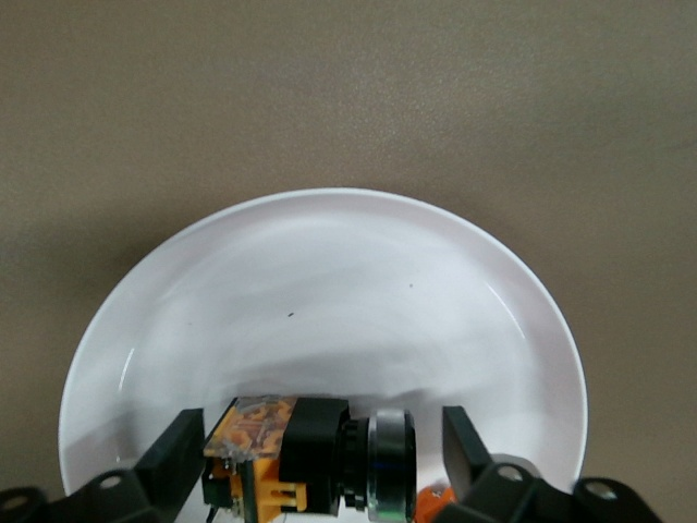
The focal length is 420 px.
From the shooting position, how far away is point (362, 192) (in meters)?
0.13

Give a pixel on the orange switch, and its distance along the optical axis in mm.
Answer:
[310, 458], 129 mm

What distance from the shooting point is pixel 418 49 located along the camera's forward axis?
0.467 ft

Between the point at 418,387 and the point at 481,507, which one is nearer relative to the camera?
the point at 481,507

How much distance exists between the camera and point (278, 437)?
0.14m

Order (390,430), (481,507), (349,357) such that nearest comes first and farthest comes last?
1. (481,507)
2. (390,430)
3. (349,357)

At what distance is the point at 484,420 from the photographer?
6.58 inches

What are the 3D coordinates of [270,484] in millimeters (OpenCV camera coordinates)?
(-24, 67, 127)

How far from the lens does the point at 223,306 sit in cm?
15.1

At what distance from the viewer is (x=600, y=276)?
0.538ft

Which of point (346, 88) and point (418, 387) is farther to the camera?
point (418, 387)

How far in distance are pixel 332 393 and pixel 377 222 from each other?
0.07 meters

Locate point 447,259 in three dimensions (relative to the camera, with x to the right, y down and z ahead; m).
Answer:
(0.034, -0.001, 0.149)

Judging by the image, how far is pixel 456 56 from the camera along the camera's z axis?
0.472 feet

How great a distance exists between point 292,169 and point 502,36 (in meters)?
0.09

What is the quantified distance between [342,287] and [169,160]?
2.91 inches

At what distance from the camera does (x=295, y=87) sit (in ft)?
0.46

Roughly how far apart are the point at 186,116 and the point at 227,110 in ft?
0.04
